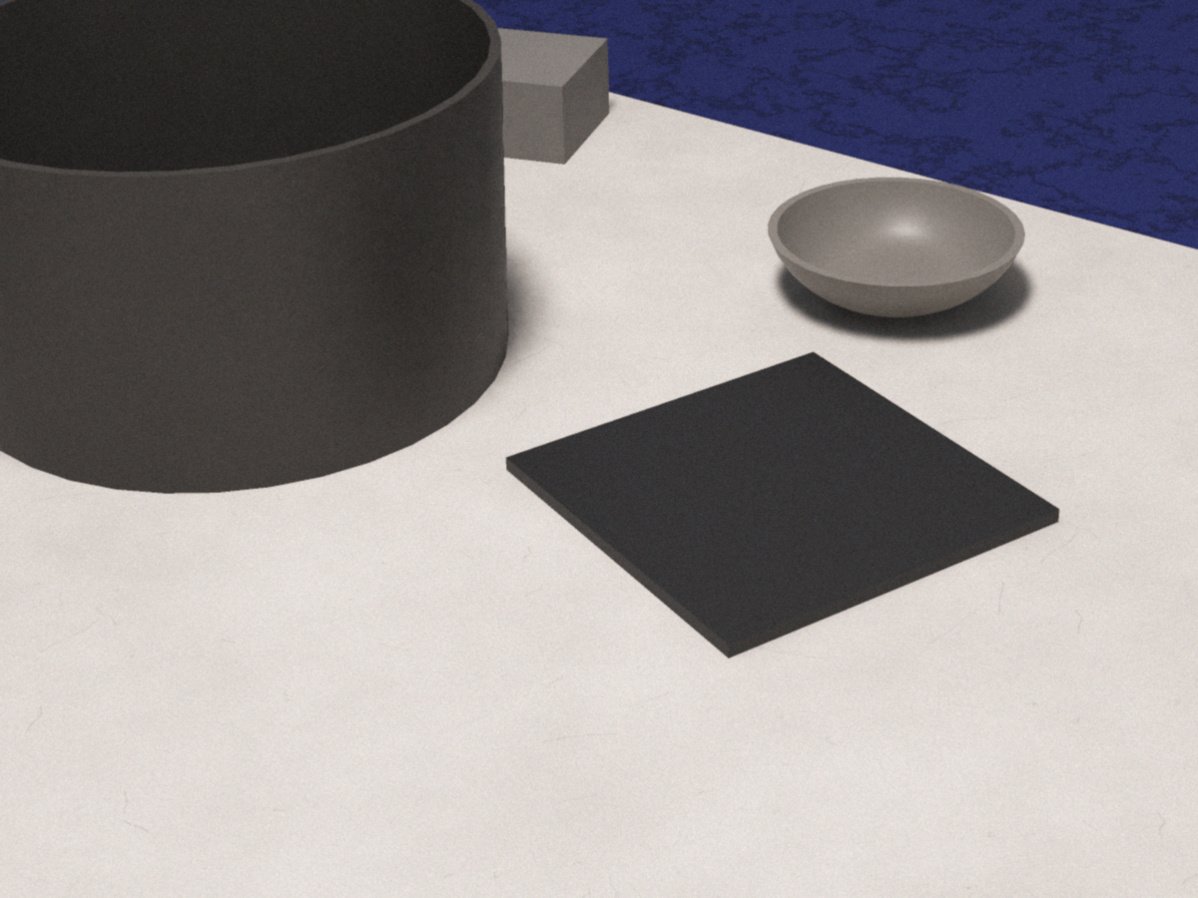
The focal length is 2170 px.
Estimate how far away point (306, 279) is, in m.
0.565
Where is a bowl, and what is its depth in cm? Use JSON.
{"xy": [896, 243], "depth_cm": 70.3}
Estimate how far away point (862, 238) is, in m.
0.703
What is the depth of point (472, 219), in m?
0.602
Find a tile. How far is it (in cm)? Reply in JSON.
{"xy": [778, 499], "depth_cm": 57.4}
